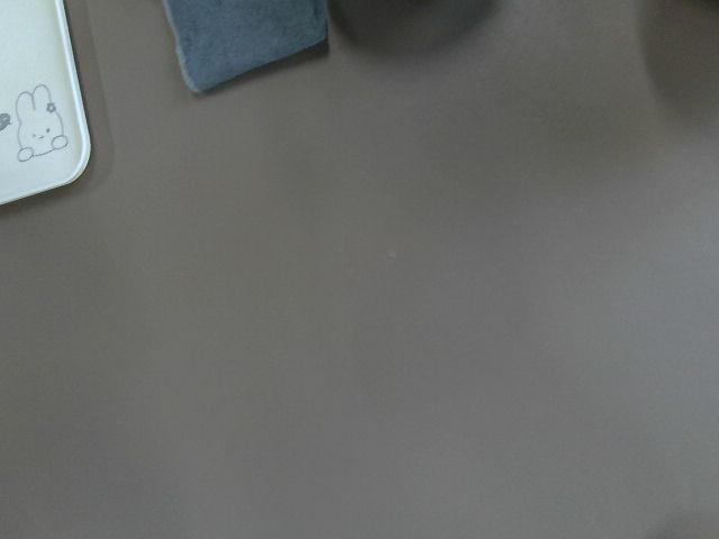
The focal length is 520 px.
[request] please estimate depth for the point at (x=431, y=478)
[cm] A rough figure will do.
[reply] 39 centimetres
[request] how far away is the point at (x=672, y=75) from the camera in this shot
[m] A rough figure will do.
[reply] 0.34 metres
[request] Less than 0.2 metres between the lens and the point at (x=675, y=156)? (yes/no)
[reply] no
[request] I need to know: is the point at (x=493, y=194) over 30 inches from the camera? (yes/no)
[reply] no
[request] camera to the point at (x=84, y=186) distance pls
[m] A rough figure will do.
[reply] 0.47 metres
